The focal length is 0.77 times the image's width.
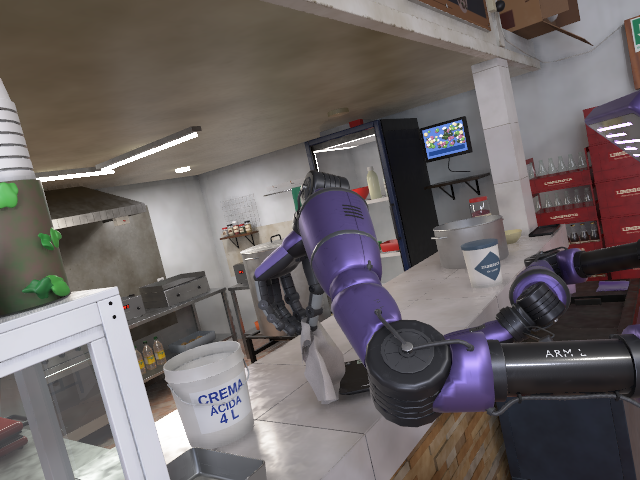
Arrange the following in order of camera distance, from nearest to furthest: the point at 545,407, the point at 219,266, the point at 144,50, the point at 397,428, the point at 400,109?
the point at 397,428 → the point at 144,50 → the point at 545,407 → the point at 400,109 → the point at 219,266

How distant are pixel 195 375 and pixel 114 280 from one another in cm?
430.9

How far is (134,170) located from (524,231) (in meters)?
3.111

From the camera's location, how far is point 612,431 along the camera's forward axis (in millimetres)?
1745

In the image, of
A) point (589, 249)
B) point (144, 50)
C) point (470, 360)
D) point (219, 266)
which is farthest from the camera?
point (219, 266)

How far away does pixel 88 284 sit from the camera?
4824 millimetres

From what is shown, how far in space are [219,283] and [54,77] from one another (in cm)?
475.9

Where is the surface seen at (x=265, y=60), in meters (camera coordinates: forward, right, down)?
(1.847, -0.202, -0.666)

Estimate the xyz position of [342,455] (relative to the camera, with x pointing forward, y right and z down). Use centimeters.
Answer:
(100.3, 4.5, 43.4)

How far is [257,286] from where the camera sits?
1.129 meters

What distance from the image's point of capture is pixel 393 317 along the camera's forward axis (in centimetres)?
73.6

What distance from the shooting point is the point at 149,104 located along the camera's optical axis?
2104 millimetres

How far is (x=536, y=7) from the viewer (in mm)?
3102

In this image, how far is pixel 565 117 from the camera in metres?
3.680

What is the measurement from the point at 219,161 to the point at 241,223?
95.5 cm

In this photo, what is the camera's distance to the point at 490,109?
2.896m

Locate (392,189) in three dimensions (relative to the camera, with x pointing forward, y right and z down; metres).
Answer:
(3.727, 0.543, -0.378)

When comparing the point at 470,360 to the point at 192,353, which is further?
the point at 192,353

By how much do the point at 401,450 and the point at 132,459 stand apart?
27.10 inches

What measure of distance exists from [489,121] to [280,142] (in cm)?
220.5

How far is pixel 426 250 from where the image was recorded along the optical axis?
4.055m

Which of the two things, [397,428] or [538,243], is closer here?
[397,428]

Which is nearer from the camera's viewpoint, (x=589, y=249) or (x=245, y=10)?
(x=245, y=10)
